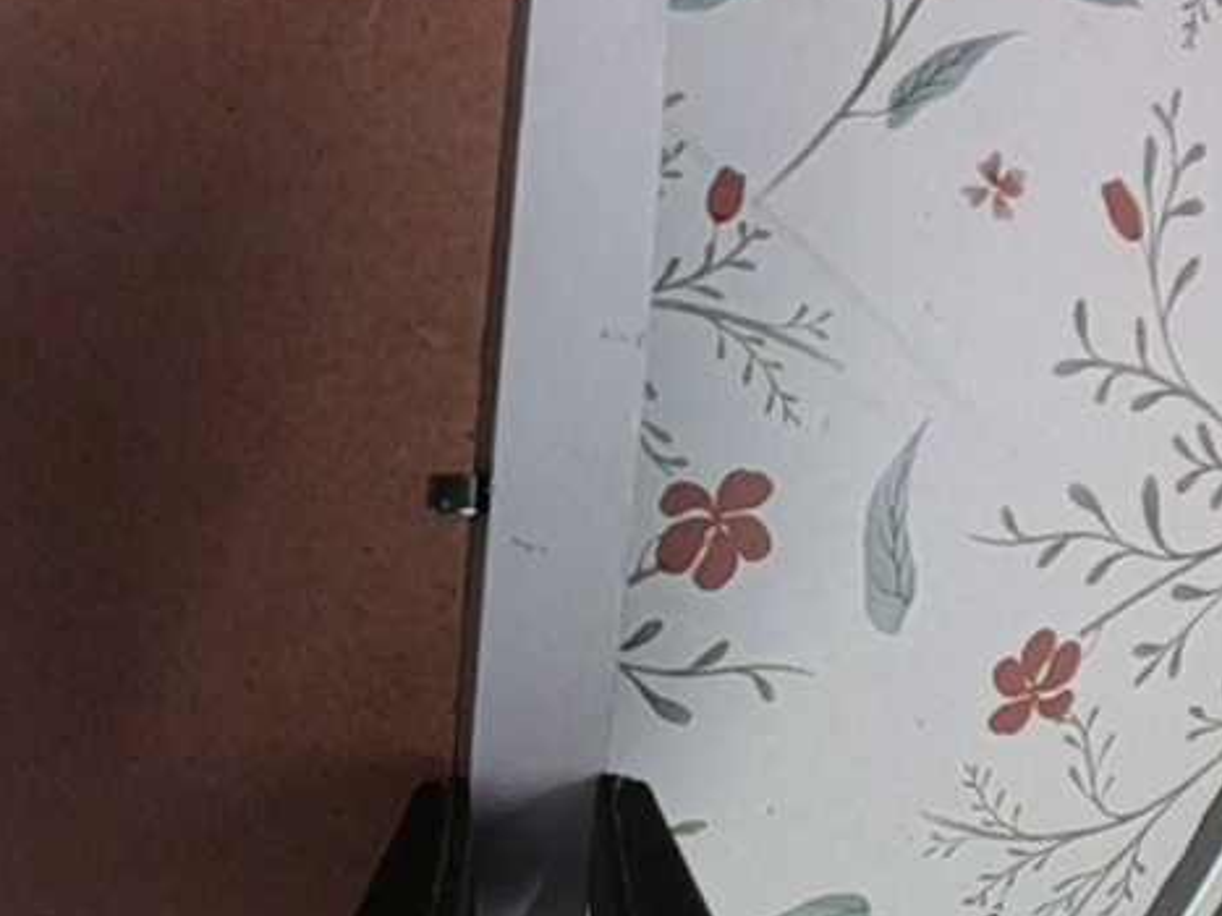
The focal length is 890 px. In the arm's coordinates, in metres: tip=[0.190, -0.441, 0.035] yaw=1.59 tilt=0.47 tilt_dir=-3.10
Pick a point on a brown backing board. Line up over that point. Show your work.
Brown backing board: pixel (103, 58)
Where the gripper would land: (533, 743)
Gap right in the image: about -0.061 m
Gap up in the image: about 0.097 m
Image right, in the arm's axes = (cos(yaw), sin(yaw)) = (cos(1.59), sin(1.59)) = (-0.019, 1.000)
Image up, in the arm's axes = (-sin(yaw), cos(yaw)) = (-1.000, -0.019)
Move = gap right * image right + gap up * image up = -0.061 * (-0.019, 1.000) + 0.097 * (-1.000, -0.019) = (-0.096, -0.063) m
Target = tip + move = (0.190, -0.441) + (-0.096, -0.063) = (0.094, -0.504) m
Length of the move = sqrt((-0.096)^2 + (-0.063)^2) = 0.115 m
Already lined up (within 0.02 m)? 0.115 >= 0.02, so no
